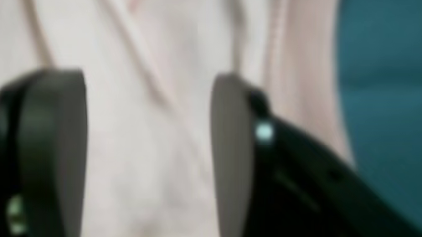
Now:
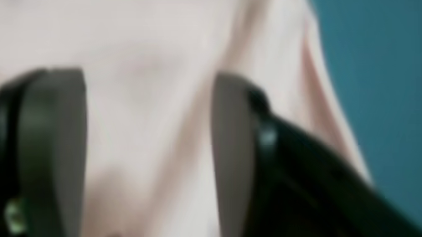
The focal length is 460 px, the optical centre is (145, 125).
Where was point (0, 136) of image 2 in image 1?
on the gripper
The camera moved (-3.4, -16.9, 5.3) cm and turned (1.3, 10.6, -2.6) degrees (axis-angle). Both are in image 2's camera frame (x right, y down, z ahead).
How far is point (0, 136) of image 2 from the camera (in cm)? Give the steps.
Same point in image 1: it moves with the camera, so can't triangulate
Depth by eye ~ 8.5 cm
